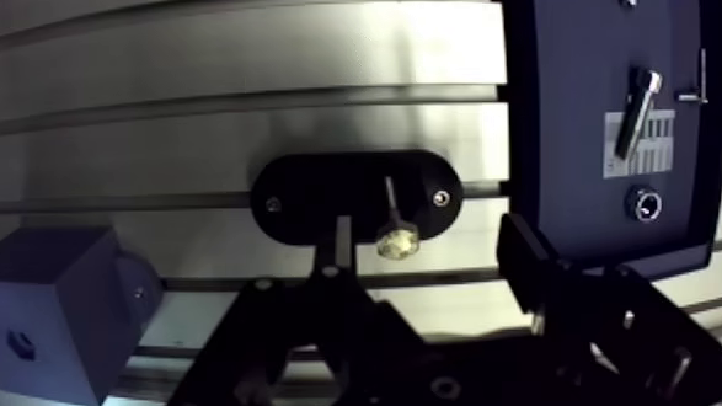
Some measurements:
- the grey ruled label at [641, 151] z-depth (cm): 22.4
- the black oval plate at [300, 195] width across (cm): 4.3
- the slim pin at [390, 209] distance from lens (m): 0.212
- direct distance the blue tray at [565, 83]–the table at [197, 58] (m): 0.182
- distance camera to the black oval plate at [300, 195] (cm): 22.5
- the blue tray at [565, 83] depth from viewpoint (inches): 8.4
